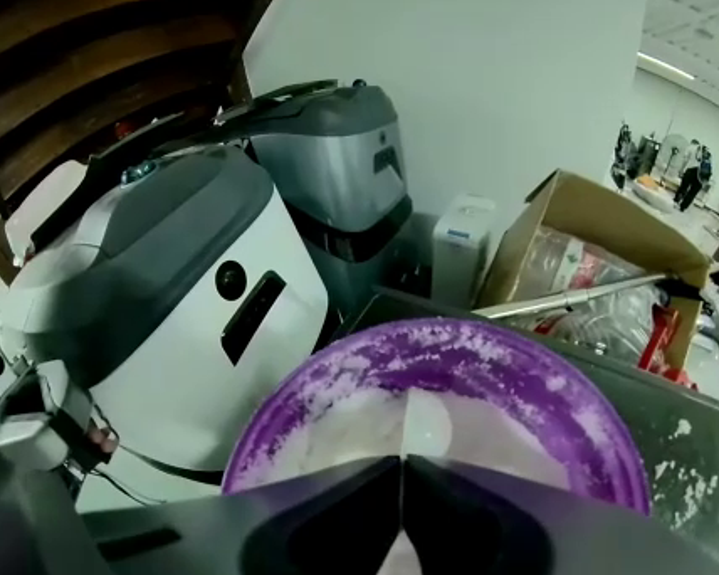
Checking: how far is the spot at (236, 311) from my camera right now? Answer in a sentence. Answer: The distance from the camera to the spot at (236, 311) is 35.2 centimetres.
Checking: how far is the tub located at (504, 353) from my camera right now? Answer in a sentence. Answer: The distance from the camera to the tub located at (504, 353) is 10.6 centimetres.
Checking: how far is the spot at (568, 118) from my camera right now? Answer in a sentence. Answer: The distance from the camera to the spot at (568, 118) is 65.6 centimetres.
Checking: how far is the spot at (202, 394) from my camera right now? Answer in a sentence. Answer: The distance from the camera to the spot at (202, 394) is 30.3 centimetres.
